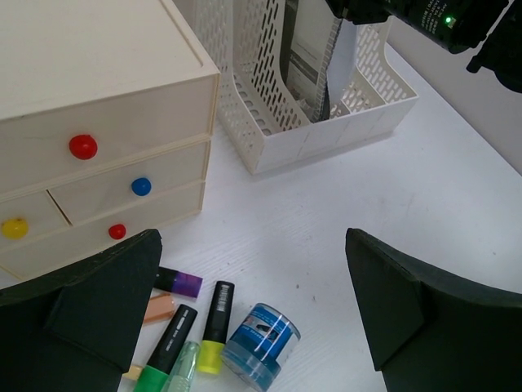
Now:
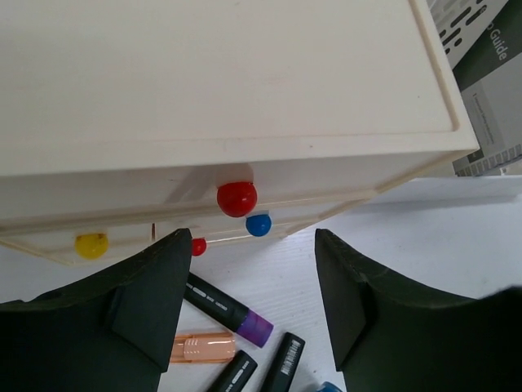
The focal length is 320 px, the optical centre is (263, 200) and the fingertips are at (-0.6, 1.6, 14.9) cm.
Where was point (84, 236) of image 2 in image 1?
[6, 222]
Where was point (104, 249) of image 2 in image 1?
[26, 229]
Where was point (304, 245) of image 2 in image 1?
[216, 214]
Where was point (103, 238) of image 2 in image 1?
[21, 220]
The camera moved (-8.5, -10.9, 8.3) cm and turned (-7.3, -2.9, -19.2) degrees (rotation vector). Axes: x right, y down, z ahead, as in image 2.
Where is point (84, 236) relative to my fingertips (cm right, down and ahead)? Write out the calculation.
Same point in image 1: (6, 222)
Lens distortion: small
Without the rotation = (6, 222) rotated by (7.3, 2.9, 19.2) degrees = (41, 101)
Parallax in y = 101 - 236 = -135 px
Pixels from centre = 101 - 200 = -99 px
Depth = (focal length * move down - pixels from centre * move ahead) / parallax = (320 * (-10.9) - (-99) * 8.3) / (-135) = (-3488 - (-821.7)) / (-135) = -2666.3 / (-135) = 19.8 cm
Right of the camera = (x - centre x) * depth / focal length = (84 - 263) * 19.8 / 320 = -11.1 cm
Down from the camera = (y - centre y) * depth / focal length = (236 - 200) * 19.8 / 320 = 2.2 cm
Offset = (right, down, depth) - fingertips = (-11.1, 2.2, 19.8) - (-0.6, 1.6, 14.9) = (-10.5, 0.6, 4.9) cm
Would the fingertips close on that exact spot? no
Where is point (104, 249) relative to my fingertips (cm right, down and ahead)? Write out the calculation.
Same point in image 1: (26, 229)
Lens distortion: small
Without the rotation = (26, 229) rotated by (7.3, 2.9, 19.2) degrees = (58, 114)
Parallax in y = 114 - 249 = -135 px
Pixels from centre = 114 - 200 = -86 px
Depth = (focal length * move down - pixels from centre * move ahead) / parallax = (320 * (-10.9) - (-86) * 8.3) / (-135) = (-3488 - (-713.8)) / (-135) = -2774.2 / (-135) = 20.5 cm
Right of the camera = (x - centre x) * depth / focal length = (104 - 263) * 20.5 / 320 = -10.2 cm
Down from the camera = (y - centre y) * depth / focal length = (249 - 200) * 20.5 / 320 = 3.1 cm
Offset = (right, down, depth) - fingertips = (-10.2, 3.1, 20.5) - (-0.6, 1.6, 14.9) = (-9.6, 1.5, 5.6) cm
Would the fingertips close on that exact spot? no
